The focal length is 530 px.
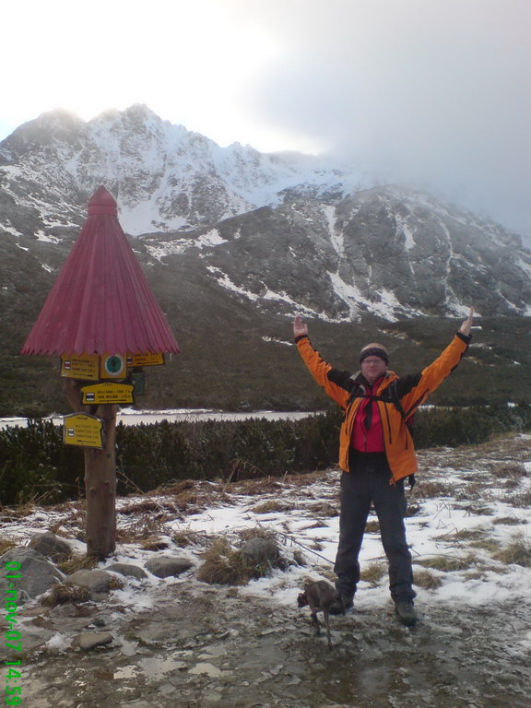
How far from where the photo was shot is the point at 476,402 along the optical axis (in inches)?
870

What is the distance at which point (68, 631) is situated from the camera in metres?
2.84

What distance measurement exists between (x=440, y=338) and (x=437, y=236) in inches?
1522

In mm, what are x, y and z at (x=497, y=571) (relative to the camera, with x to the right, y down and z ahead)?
(1630, 1526, 3727)

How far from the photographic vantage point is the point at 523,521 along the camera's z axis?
4840mm

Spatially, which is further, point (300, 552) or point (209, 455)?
point (209, 455)

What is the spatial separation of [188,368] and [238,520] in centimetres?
2218

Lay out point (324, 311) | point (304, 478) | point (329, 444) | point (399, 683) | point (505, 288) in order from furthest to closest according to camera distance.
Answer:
point (505, 288) > point (324, 311) > point (329, 444) > point (304, 478) > point (399, 683)

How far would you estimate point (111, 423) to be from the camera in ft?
12.7

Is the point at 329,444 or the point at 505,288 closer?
the point at 329,444

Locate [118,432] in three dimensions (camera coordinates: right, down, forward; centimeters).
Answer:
(-199, 107, 719)

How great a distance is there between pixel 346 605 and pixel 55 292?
2915mm

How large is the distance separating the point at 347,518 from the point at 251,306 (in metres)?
46.6

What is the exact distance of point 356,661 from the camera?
2646 mm

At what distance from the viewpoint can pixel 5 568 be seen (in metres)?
3.34

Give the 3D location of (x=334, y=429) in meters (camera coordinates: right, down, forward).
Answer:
(1.18, 1.29, 9.11)

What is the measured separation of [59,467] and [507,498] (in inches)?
201

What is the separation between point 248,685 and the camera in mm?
2402

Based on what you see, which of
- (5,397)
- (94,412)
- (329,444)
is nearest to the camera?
(94,412)

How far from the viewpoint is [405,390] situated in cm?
325

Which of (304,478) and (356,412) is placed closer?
(356,412)

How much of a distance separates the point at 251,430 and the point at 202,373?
17.9 meters

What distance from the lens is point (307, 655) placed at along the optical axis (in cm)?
269
